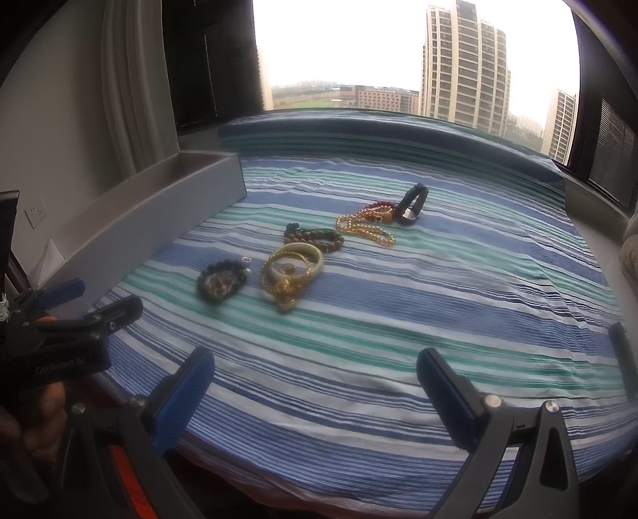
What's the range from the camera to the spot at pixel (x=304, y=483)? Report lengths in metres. Around 0.150 m.
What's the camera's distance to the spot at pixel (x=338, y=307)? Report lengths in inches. Around 11.1 in.
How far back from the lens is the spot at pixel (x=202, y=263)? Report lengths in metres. Around 0.350 m.
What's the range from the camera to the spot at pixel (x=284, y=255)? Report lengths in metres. Around 0.354 m.
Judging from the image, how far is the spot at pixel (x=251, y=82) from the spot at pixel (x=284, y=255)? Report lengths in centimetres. Around 79.8 cm.
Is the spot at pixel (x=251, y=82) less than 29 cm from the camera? No.
